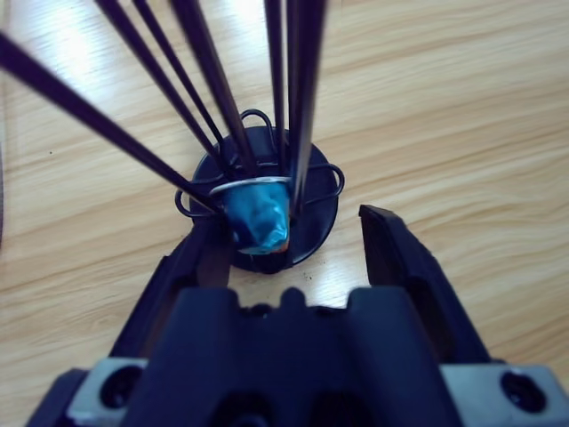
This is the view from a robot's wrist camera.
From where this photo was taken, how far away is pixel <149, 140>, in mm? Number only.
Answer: 209
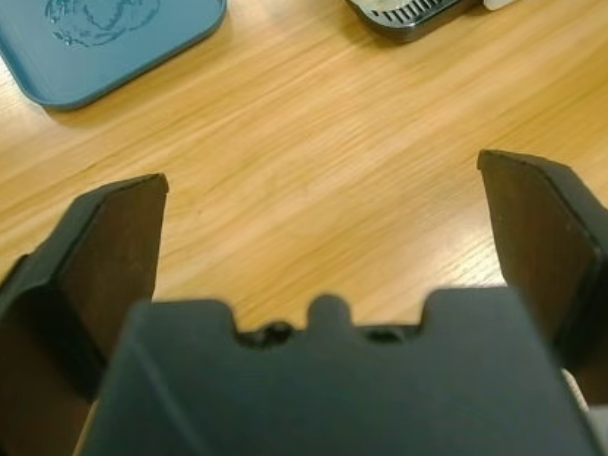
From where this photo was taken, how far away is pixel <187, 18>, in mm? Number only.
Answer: 343
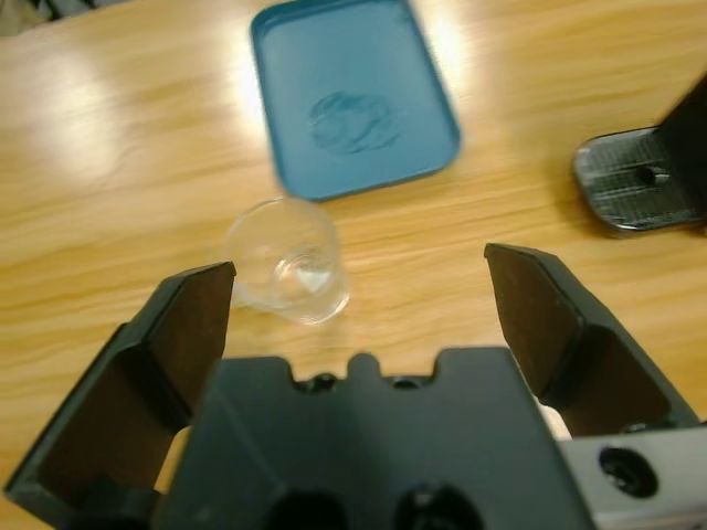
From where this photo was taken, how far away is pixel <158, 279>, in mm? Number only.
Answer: 289
